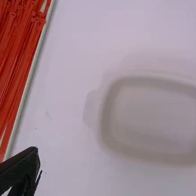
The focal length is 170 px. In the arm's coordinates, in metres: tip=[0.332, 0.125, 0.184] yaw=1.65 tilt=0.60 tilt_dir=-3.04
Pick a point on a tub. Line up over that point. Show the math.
Tub: pixel (157, 116)
Where the gripper would land: (126, 129)
Error right in the picture ≈ 0.056 m
Error up in the picture ≈ 0.022 m
Picture right, in the arm's axes = (cos(yaw), sin(yaw)) = (cos(1.65), sin(1.65)) = (-0.079, 0.997)
Picture up, in the arm's axes = (-sin(yaw), cos(yaw)) = (-0.997, -0.079)
Move = error right * picture right + error up * picture up = 0.056 * (-0.079, 0.997) + 0.022 * (-0.997, -0.079) = (-0.026, 0.054) m
Goal = tip + move = (0.332, 0.125) + (-0.026, 0.054) = (0.306, 0.179) m
Distance to move = sqrt((-0.026)^2 + 0.054^2) = 0.060 m
Lined up before moving (within 0.02 m)? 0.060 >= 0.02, so no
